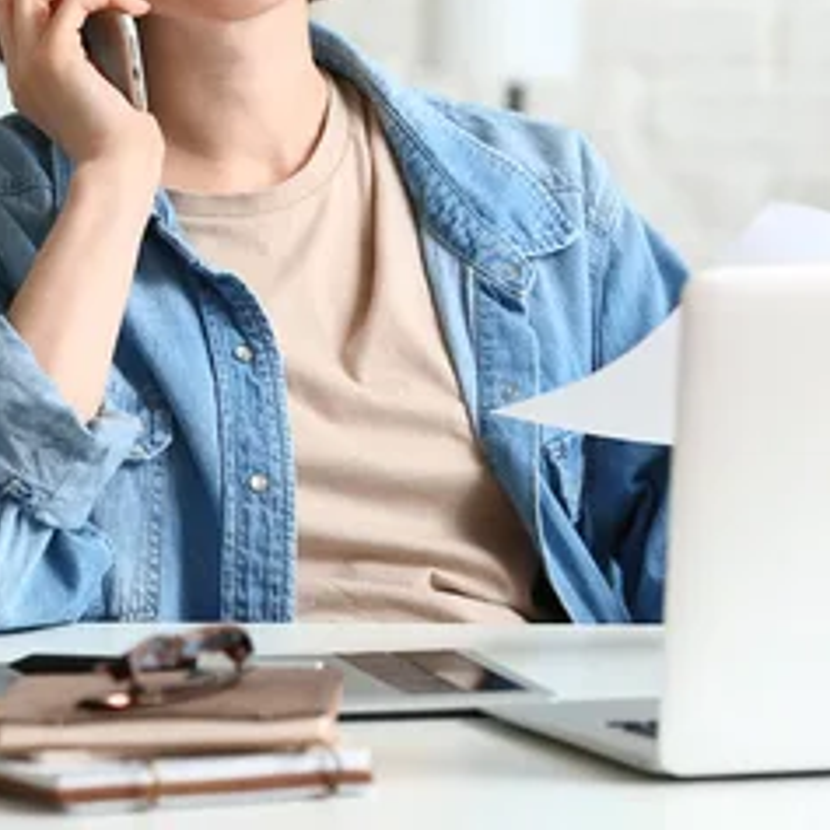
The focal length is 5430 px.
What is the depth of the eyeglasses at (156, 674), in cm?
259.6
